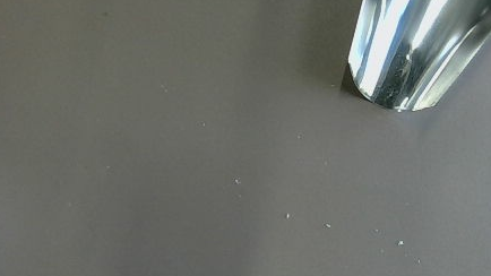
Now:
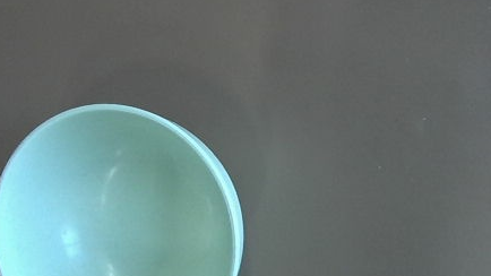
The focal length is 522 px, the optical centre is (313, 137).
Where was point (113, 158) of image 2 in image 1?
out of view
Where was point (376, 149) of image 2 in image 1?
[70, 187]
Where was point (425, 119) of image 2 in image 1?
[112, 163]
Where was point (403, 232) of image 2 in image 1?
[87, 257]
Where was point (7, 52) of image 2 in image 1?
out of view
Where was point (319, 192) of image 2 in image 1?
[17, 223]
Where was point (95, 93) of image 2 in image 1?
out of view
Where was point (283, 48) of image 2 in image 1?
out of view
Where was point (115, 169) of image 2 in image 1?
out of view
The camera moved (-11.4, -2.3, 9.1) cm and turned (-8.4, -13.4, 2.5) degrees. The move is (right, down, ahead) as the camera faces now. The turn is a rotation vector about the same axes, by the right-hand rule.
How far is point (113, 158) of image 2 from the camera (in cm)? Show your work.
Same point in image 1: out of view, so can't triangulate
Depth ≈ 31.1 cm
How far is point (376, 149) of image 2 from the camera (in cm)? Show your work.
Same point in image 1: (70, 187)
Lens distortion: small
Corrected for the turn = (70, 187) rotated by (8.4, 13.4, -2.5) degrees = (208, 116)
Shift in x = 208 - 376 = -168 px
Pixels from centre = 208 - 313 = -105 px
Depth = (focal length · move right - pixels from centre · move ahead) / shift = (522 · (-11.4) - (-105) · 9.1) / (-168) = (-5950.8 - (-955.5)) / (-168) = -4995.3 / (-168) = 29.7 cm
